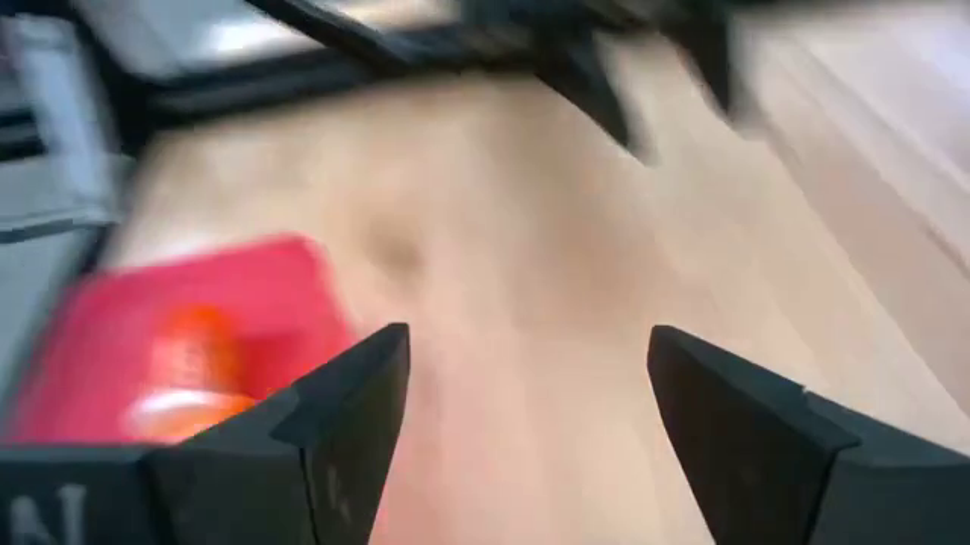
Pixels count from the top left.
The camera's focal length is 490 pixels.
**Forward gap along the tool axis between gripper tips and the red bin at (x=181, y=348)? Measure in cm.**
Estimated 12.6 centimeters.

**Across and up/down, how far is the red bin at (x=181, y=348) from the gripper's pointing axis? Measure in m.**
Go 0.171 meters left and 0.071 meters down.

